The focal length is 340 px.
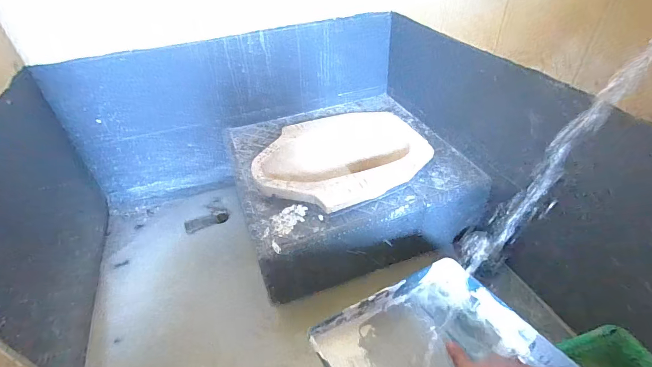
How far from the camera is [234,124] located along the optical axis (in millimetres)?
1184

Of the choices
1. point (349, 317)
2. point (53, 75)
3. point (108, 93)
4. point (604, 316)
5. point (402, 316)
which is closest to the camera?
point (349, 317)

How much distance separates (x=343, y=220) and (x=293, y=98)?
0.559m

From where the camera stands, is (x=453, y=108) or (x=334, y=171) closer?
(x=453, y=108)

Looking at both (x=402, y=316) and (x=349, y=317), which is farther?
(x=402, y=316)

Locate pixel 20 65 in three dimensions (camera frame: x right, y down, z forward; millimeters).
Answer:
(-753, -290, 828)

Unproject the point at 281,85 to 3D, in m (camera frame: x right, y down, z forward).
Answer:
(-0.153, -0.335, 1.145)

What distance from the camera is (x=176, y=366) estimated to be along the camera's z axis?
2.503 ft

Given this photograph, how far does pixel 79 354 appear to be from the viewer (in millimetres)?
756

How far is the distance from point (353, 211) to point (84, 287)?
696mm

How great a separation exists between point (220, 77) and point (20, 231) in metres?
0.656

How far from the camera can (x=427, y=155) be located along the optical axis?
918mm

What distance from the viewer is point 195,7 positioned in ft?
5.972

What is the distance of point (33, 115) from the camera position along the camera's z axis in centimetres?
82.3

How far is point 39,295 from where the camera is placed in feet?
2.278

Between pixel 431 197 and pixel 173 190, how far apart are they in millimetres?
939

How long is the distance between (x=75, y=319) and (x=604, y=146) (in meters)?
1.162

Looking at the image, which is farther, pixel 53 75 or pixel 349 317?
pixel 53 75

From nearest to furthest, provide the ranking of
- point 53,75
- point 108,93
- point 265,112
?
point 53,75
point 108,93
point 265,112

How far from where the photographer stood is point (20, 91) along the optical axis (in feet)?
2.645

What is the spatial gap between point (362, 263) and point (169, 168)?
78.2 centimetres

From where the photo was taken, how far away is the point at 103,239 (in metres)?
1.065

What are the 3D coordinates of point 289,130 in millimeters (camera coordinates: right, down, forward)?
(-116, -167, 1063)
